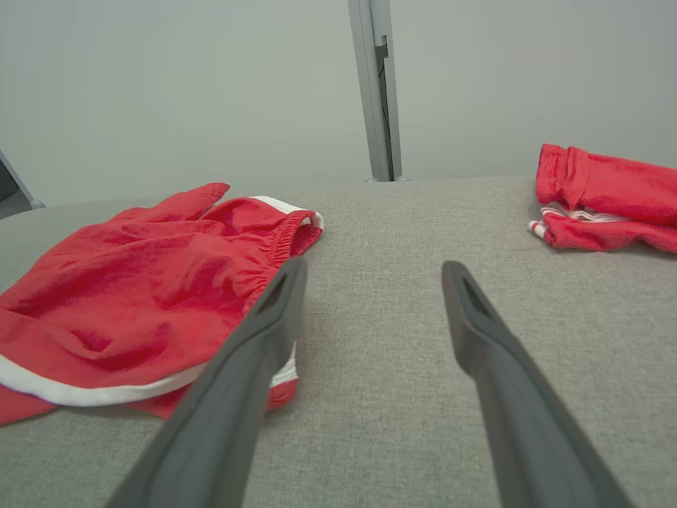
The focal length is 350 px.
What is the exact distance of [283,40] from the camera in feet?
2.034

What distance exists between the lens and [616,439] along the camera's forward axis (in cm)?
14.0

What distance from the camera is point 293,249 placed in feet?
0.949

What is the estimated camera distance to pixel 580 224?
24.0 cm

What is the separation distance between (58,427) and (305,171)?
621 millimetres

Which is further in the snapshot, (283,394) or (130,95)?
(130,95)

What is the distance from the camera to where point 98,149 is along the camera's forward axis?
0.863 meters

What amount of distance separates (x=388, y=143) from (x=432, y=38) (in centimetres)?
20.5

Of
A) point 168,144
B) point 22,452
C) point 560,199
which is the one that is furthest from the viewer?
point 168,144

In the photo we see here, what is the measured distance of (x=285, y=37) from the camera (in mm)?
615

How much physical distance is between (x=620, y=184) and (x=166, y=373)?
0.352 meters

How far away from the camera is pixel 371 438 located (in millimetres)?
165

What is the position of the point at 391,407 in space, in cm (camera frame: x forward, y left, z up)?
(17.4, -2.7, -7.8)

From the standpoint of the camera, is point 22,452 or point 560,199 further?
point 560,199

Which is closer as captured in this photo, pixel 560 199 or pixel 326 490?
pixel 326 490

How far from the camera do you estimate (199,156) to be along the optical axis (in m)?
0.803

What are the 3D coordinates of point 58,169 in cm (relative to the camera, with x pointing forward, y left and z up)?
(92.9, 70.4, 21.4)

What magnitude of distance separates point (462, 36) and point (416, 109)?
137 mm

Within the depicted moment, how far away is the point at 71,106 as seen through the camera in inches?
31.89

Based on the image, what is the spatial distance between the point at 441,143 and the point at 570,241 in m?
0.466

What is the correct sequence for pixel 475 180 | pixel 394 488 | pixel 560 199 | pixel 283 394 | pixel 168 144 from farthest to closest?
pixel 168 144, pixel 475 180, pixel 560 199, pixel 283 394, pixel 394 488

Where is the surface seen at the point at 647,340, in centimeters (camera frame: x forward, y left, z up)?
(17.3, -17.3, -4.9)

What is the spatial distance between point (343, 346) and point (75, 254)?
0.225 m
